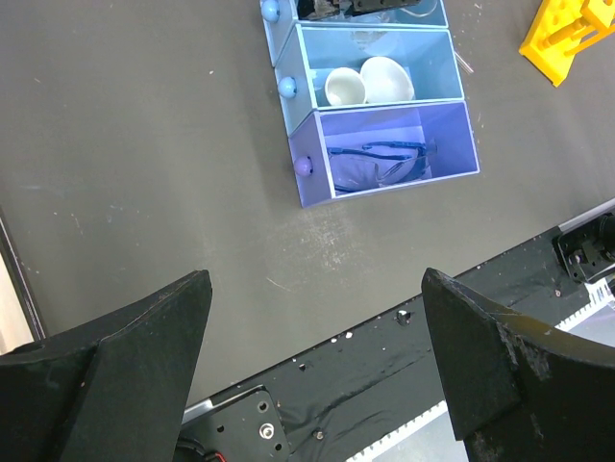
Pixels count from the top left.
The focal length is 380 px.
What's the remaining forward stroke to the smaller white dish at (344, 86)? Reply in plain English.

Looks like 26.9 centimeters.

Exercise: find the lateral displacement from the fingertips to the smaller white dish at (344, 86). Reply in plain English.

Maybe 2.8 centimeters to the right.

